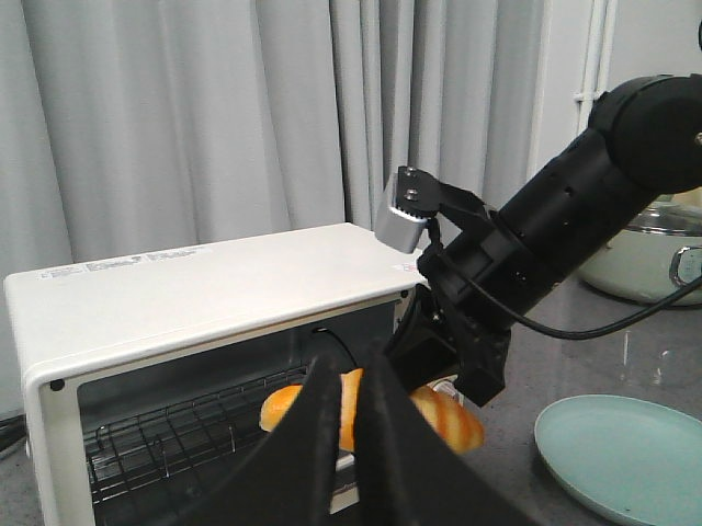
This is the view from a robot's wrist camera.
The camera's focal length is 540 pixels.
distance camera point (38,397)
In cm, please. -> 31.2 cm
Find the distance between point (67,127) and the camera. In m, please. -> 0.605 m
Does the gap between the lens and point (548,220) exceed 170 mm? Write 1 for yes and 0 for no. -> 1
